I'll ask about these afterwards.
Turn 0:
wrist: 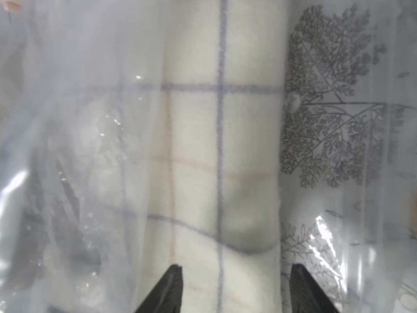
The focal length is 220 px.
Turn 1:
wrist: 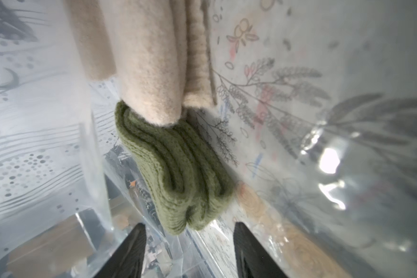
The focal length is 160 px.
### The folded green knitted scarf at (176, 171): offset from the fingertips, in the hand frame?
left 0.4 inches, up 0.5 inches, forward 1.5 inches

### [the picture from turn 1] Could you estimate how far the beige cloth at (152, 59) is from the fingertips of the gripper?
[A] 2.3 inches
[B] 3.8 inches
[B]

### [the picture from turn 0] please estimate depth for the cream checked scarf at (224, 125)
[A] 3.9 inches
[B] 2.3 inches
[A]

